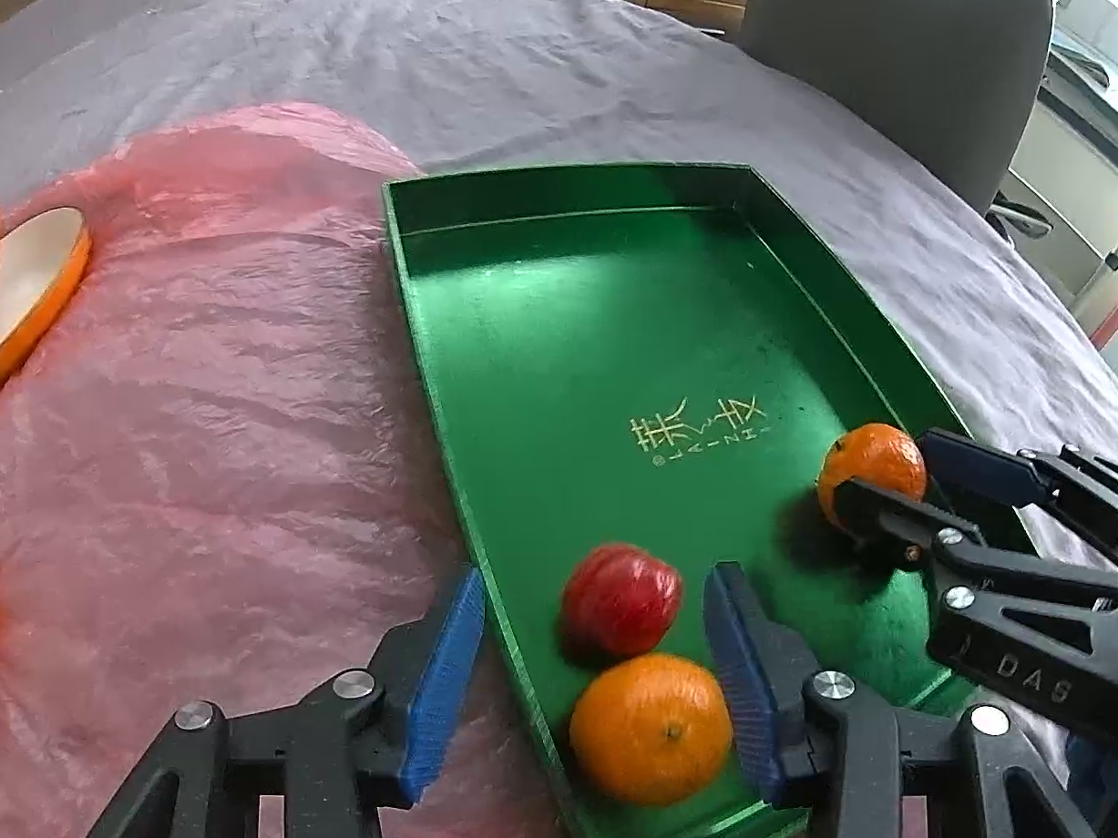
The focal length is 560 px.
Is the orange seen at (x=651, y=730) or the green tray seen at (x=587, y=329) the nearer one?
The orange.
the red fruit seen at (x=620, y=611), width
Approximately 3.3 centimeters.
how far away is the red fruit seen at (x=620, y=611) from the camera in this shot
Approximately 15.1 centimeters.
